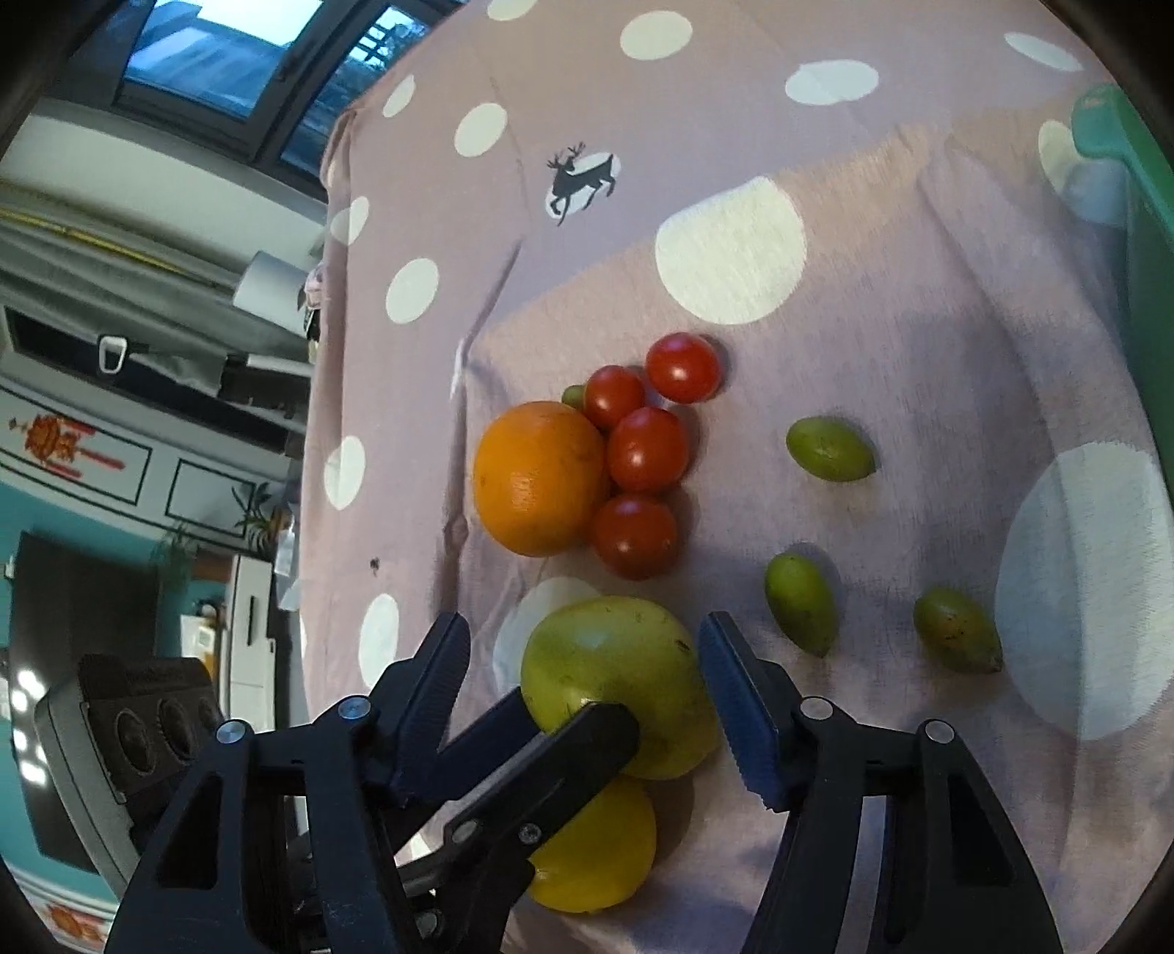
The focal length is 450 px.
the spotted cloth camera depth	120 mm
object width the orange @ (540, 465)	54 mm
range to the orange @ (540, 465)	160 mm
